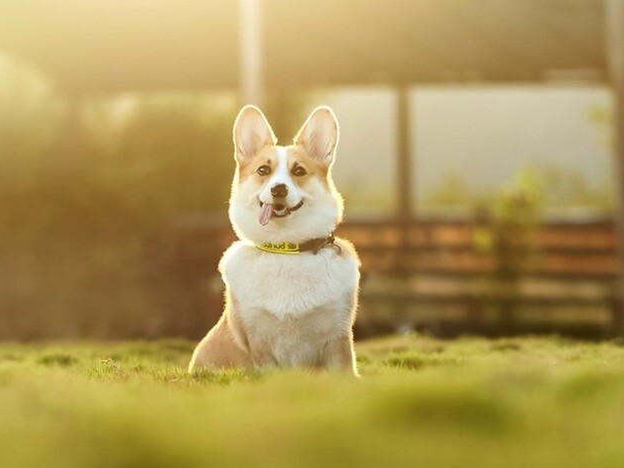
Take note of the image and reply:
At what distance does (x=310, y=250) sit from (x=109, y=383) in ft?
3.62

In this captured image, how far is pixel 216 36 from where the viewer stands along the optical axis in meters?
15.1

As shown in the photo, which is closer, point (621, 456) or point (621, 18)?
point (621, 456)

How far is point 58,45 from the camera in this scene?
49.8 feet

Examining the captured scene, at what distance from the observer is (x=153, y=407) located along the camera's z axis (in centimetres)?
373

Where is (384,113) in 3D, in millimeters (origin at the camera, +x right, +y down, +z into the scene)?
(3674, -6090, 55845)

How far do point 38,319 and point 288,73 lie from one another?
643 cm

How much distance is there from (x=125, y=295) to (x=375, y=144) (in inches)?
1775

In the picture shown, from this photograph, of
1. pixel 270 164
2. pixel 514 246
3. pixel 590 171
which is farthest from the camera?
pixel 590 171

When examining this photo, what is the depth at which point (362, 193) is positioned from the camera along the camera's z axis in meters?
28.8

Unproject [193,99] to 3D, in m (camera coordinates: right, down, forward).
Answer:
(-2.14, -2.43, 20.00)

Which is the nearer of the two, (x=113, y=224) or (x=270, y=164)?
(x=270, y=164)

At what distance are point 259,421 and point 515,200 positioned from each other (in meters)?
10.7

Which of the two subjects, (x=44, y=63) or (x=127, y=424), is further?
(x=44, y=63)

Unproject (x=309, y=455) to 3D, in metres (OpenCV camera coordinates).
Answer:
(-0.01, 0.60, 2.99)

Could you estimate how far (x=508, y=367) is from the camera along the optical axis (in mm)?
5258

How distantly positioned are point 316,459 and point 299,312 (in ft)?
6.71

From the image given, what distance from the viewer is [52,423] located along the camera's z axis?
3.53 meters

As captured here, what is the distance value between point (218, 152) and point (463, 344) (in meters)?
11.6

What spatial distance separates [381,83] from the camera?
1813 cm

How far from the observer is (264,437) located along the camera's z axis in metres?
3.18

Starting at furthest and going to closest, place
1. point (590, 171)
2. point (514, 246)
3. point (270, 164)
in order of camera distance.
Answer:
1. point (590, 171)
2. point (514, 246)
3. point (270, 164)

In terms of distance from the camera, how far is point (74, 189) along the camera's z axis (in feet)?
42.9
